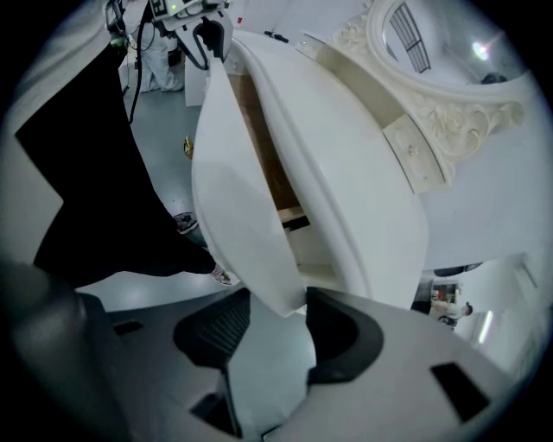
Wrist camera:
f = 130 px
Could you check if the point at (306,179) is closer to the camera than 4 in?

yes

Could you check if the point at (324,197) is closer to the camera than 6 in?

yes

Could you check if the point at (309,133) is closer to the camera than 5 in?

yes

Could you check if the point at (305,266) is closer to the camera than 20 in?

yes

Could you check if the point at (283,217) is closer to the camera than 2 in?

no

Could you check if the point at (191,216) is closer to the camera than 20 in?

no

